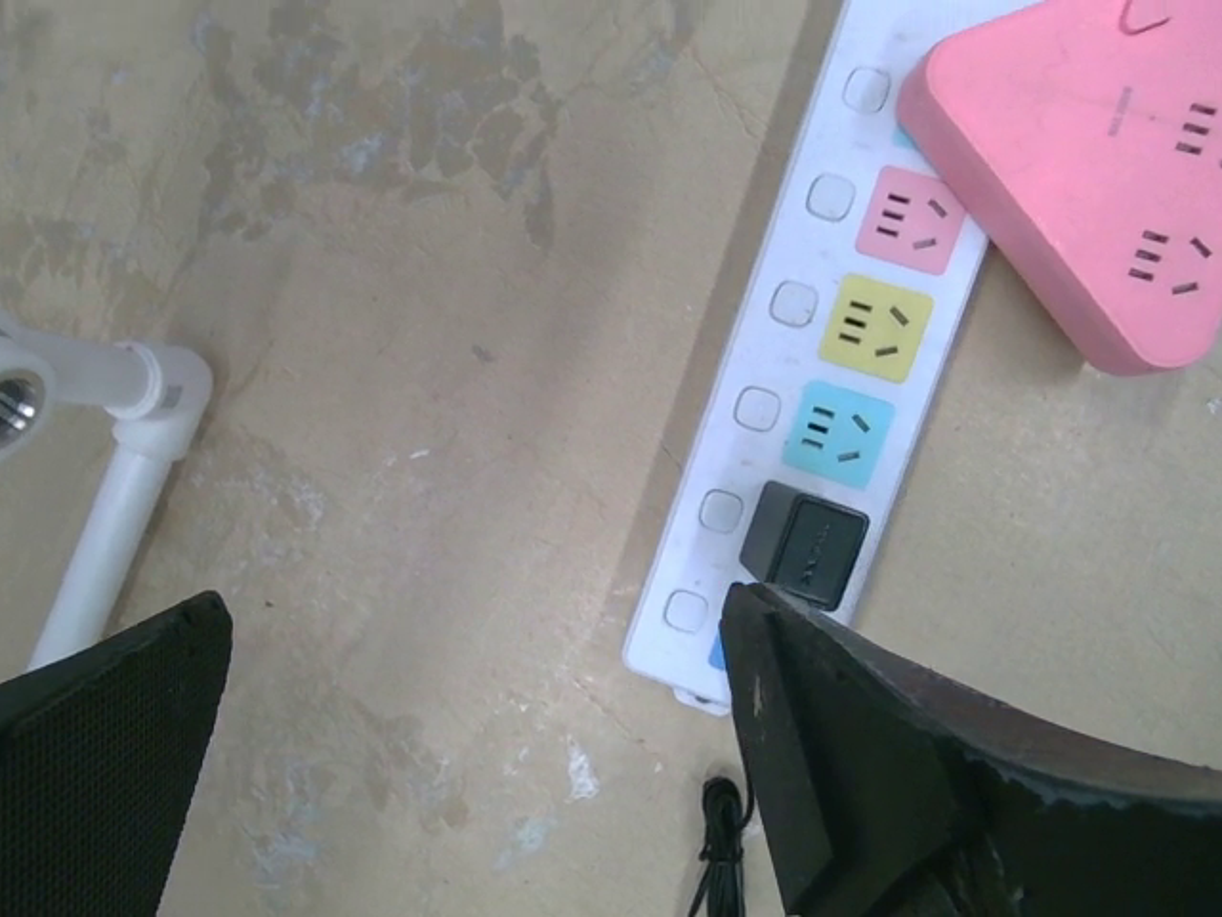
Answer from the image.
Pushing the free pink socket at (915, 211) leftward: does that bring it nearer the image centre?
yes
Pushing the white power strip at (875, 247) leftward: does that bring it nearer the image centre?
yes
